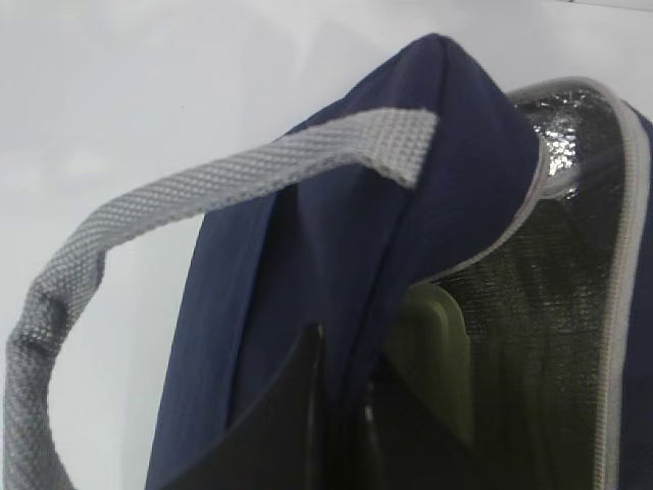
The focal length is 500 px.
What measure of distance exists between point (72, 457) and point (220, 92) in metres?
0.267

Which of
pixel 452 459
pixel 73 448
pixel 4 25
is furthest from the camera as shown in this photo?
pixel 4 25

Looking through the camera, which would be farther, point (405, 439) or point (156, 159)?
point (156, 159)

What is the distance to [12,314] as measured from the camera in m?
0.301

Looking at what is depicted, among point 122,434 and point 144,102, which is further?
point 144,102

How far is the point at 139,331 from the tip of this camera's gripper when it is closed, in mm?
230

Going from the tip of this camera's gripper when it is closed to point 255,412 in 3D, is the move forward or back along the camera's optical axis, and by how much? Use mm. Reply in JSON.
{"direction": "back", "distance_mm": 40}

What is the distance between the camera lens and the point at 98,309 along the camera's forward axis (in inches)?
12.34

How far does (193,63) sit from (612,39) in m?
0.373

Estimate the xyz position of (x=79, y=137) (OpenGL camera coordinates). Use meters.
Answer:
(-0.171, 0.063, -0.351)

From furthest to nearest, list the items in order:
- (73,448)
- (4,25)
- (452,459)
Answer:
(4,25)
(73,448)
(452,459)

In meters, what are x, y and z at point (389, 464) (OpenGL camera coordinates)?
(0.008, -0.031, -0.065)

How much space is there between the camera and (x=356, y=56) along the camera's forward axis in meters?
0.425

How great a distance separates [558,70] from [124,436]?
43.4 centimetres

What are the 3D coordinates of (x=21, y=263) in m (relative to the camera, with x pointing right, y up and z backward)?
(-0.187, -0.022, -0.311)

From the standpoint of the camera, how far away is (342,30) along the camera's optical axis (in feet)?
1.428

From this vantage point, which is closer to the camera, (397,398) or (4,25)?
(397,398)

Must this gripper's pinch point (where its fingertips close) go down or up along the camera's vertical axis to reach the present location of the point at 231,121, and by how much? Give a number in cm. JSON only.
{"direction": "up", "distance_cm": 11.7}

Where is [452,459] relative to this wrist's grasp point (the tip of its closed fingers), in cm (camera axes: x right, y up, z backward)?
(1.4, 0.5, 5.3)

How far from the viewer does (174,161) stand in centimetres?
36.5

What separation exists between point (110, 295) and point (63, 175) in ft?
0.291

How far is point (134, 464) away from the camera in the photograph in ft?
0.941

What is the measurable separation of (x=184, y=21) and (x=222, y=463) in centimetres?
41.4

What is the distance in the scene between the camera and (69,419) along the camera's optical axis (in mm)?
289

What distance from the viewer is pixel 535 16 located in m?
0.458

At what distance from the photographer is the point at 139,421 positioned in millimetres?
296

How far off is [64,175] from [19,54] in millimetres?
110
